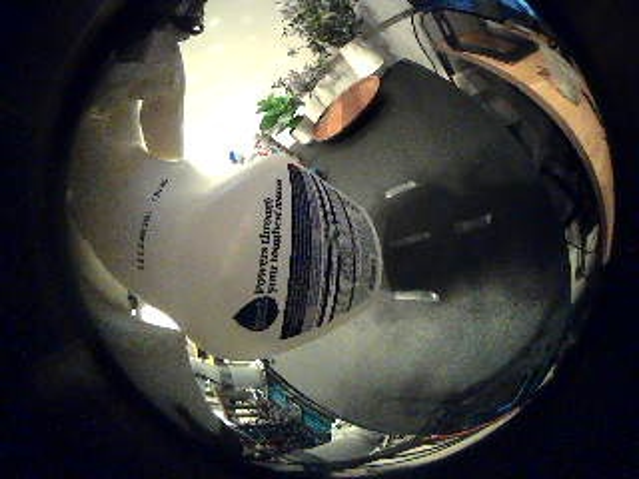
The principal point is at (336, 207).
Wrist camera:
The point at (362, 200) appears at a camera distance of 0.248 meters.
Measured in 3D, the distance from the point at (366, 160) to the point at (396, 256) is 0.187 meters.
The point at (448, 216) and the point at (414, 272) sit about 0.073 meters from each other.
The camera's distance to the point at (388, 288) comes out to 0.157 meters.
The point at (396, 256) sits 0.169 meters from the camera.
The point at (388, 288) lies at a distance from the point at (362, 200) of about 0.139 meters.
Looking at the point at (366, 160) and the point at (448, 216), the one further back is the point at (366, 160).
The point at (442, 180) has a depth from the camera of 0.166 meters.
